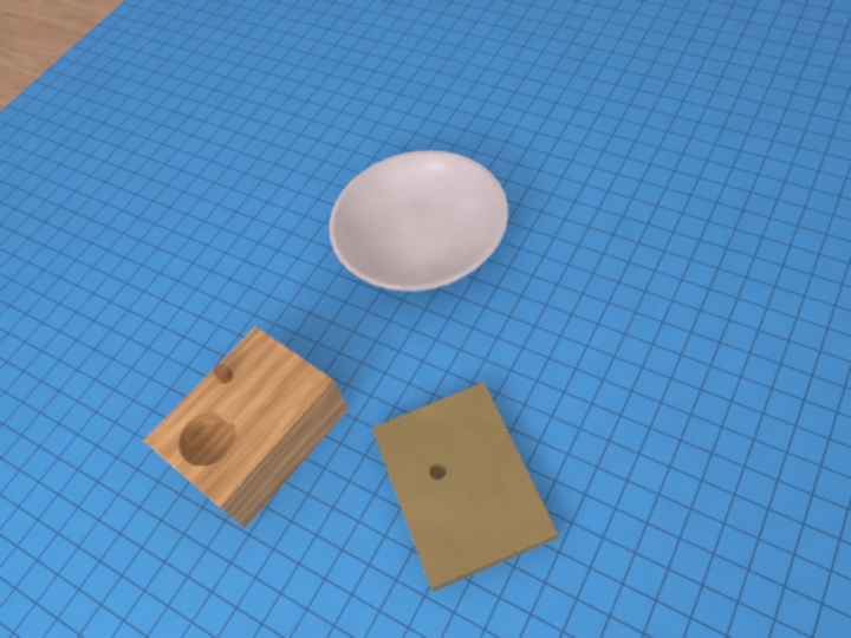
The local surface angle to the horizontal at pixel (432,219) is 0 degrees.
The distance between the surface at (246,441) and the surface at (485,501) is 14 cm.
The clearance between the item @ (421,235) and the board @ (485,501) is 7 cm.
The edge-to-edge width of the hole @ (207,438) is 3 cm.
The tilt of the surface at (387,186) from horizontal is 43 degrees.
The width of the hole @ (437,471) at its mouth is 1 cm.
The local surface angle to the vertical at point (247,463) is 89 degrees.
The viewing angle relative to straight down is 33 degrees.
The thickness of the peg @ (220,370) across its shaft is 1 cm.
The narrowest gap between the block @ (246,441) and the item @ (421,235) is 7 cm.
